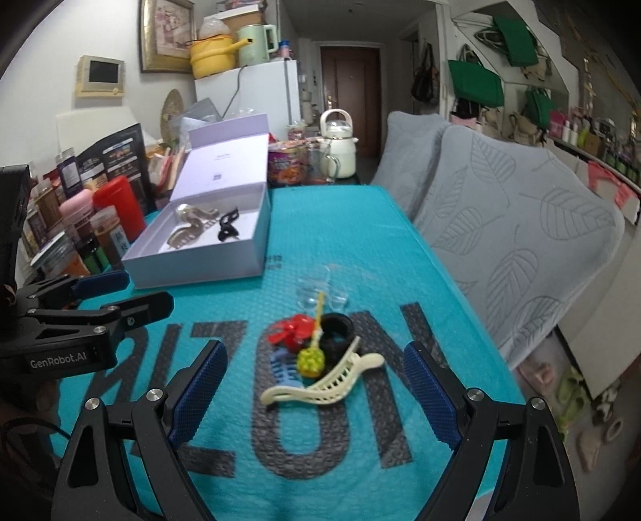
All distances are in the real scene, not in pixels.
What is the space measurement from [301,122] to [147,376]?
37.12 inches

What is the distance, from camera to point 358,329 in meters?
0.256

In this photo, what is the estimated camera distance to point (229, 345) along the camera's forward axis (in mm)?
246

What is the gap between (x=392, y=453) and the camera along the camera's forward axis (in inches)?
5.84

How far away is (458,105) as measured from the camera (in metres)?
1.310

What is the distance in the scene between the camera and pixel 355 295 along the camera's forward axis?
0.295m

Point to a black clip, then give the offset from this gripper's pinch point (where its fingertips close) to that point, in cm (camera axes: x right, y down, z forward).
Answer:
[228, 229], offset (-15.2, -11.4, 28.0)

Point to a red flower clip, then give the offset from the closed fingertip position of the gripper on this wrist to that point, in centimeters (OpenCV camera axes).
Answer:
(291, 330), offset (-2.3, 1.7, 9.8)

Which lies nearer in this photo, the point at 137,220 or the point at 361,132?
the point at 137,220

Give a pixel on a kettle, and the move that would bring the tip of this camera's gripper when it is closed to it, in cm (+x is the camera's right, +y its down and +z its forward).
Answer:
(338, 146), offset (6.0, -36.2, 44.3)

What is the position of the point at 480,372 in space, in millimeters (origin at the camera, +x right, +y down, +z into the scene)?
(159, 95, 184)

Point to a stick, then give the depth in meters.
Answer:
(311, 359), 0.205 meters

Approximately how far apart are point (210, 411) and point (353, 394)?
13.2 centimetres

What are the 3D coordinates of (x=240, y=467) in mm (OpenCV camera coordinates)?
(-59, 155, 147)

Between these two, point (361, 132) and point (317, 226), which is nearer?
point (317, 226)

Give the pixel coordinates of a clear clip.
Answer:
(320, 290)

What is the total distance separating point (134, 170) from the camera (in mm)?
463

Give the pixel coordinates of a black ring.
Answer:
(337, 330)

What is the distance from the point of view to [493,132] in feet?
4.510

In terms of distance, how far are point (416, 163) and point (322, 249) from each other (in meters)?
0.550

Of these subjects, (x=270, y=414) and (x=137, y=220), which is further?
(x=137, y=220)

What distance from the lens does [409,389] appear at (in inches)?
7.63

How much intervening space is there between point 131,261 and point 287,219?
0.288m
